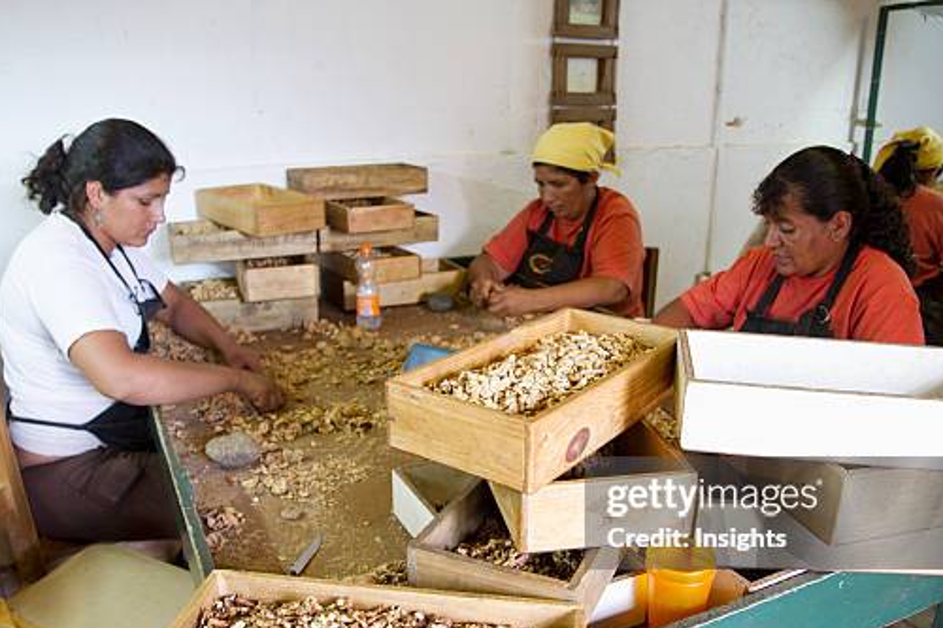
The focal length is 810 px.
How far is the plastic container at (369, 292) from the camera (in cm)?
311.3
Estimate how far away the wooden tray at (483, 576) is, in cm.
129.3
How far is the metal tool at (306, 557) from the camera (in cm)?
158.7
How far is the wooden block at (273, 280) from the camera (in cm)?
304.5
